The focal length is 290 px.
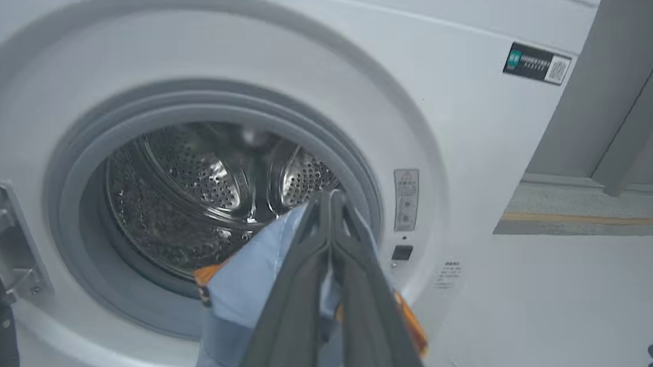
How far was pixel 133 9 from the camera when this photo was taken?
0.177 metres

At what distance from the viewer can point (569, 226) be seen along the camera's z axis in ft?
3.984

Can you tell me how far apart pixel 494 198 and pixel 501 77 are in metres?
0.132

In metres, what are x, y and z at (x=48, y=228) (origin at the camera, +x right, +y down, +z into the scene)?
(-0.250, 0.040, 0.259)

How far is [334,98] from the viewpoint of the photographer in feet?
0.752

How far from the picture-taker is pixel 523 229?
1.218 metres

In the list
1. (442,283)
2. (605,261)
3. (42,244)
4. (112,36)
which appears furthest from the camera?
(605,261)

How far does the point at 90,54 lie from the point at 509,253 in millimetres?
1345

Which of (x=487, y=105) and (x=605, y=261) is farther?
(x=605, y=261)

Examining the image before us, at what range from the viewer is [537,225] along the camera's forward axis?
1.201 m

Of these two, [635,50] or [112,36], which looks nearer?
[112,36]

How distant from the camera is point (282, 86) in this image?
0.720 feet

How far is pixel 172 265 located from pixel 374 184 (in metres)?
0.319

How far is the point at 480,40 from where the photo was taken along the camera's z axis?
208mm

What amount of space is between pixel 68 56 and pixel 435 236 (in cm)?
36.1

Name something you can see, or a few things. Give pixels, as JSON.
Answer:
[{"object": "blue fabric", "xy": [246, 291]}]

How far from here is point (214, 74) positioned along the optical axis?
0.209 metres

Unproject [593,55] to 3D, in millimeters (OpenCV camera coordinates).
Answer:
(1189, -569, 1149)
